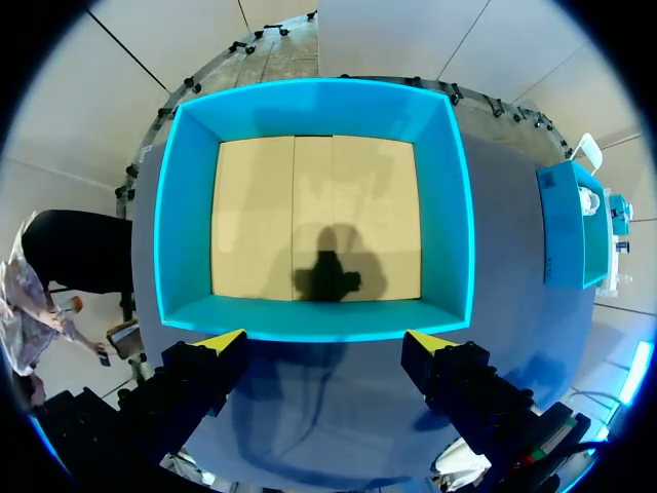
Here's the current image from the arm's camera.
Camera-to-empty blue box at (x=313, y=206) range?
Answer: 33.8cm
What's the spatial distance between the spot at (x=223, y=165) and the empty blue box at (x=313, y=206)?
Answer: 18.4cm
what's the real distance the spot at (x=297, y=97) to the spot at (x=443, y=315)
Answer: 34.0cm
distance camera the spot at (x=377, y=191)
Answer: 33.8cm
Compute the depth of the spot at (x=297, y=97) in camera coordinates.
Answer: 23.3cm
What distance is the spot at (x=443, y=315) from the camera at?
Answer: 23.5cm
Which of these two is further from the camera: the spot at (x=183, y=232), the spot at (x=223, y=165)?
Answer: the spot at (x=223, y=165)
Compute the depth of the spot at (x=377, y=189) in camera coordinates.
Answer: 33.8cm
